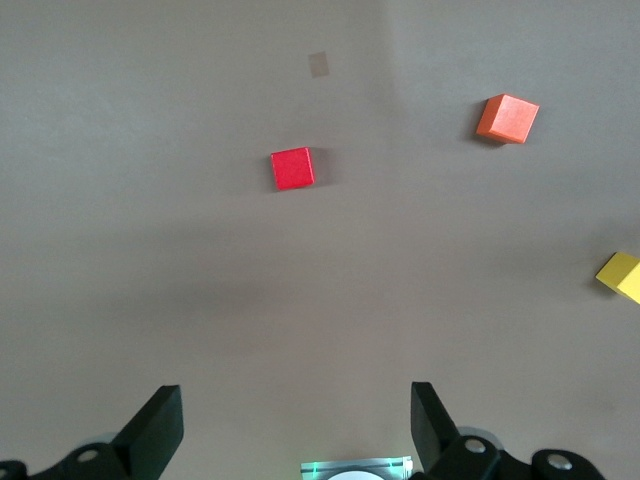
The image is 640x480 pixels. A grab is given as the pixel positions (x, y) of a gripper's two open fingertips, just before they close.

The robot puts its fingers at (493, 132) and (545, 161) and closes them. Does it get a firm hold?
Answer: No

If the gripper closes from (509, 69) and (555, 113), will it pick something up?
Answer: No

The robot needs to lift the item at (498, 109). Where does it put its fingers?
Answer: [[482, 144], [521, 96]]

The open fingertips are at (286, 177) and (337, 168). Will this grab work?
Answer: No

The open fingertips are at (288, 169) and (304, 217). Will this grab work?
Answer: No

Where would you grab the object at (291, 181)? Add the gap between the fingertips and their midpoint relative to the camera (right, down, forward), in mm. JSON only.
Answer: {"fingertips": [[269, 172], [320, 163]], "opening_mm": 71, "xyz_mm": [-39, -105, 530]}

